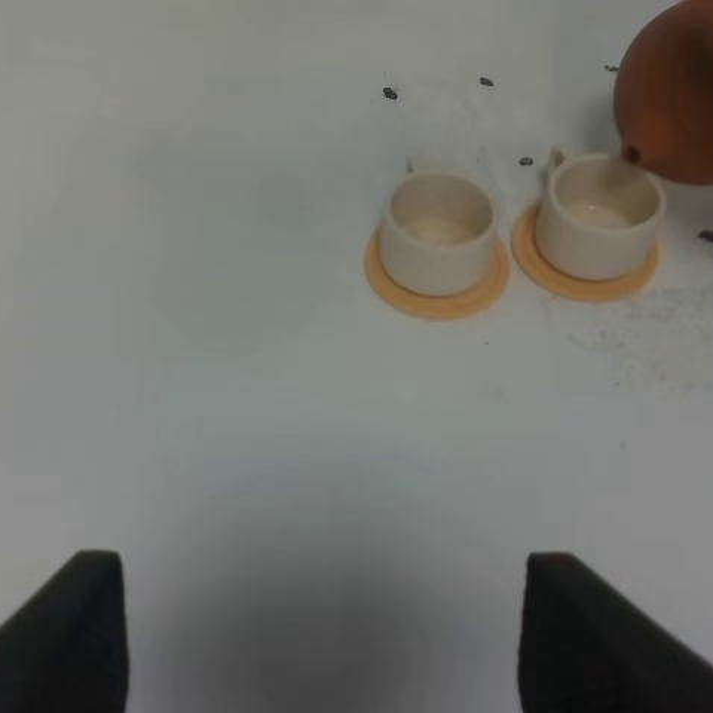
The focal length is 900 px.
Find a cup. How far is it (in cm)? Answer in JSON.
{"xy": [574, 241], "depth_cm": 43.2}
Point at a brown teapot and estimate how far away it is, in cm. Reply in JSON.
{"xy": [695, 73], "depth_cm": 38.4}
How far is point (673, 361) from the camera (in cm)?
42.4
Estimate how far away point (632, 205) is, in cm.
45.3
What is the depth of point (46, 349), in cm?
42.8
